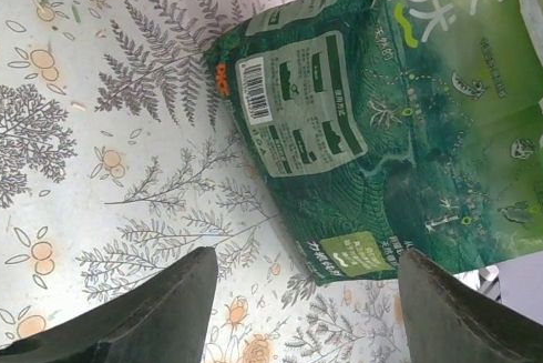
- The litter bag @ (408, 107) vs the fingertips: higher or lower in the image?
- Higher.
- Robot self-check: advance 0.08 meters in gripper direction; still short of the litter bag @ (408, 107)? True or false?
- True.
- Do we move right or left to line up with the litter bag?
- Right.
